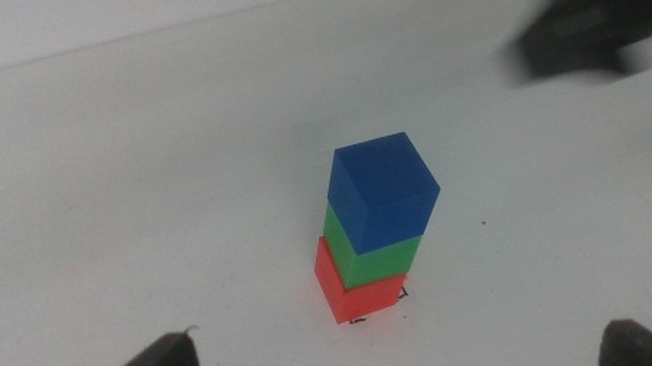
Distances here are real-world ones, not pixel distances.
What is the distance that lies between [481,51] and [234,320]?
0.388 meters

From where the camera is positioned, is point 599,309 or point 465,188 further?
point 465,188

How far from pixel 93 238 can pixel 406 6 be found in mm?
408

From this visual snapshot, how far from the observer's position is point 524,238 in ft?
1.778

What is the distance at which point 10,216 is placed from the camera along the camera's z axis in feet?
1.734

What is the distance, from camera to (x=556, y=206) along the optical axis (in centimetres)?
56.4

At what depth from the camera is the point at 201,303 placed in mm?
490

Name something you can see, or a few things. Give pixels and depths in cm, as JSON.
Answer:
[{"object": "blue cube", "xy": [384, 195], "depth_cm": 38.2}, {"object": "green cube", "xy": [368, 258], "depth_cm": 42.0}, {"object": "red cube", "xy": [357, 291], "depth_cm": 45.3}]

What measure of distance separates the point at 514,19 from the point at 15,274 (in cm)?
54.7

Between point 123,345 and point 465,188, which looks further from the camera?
point 465,188

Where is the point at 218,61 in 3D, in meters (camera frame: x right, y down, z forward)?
(-0.103, -0.118, 0.650)

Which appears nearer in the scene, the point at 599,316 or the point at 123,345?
the point at 123,345

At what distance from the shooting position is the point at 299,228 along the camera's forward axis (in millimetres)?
536

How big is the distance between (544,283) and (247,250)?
0.791ft

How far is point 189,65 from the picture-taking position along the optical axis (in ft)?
2.115

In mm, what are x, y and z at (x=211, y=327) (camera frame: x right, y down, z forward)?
(-83, 105, 479)

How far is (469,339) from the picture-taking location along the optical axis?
48.3 centimetres

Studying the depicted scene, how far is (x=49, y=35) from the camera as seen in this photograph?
62.2cm
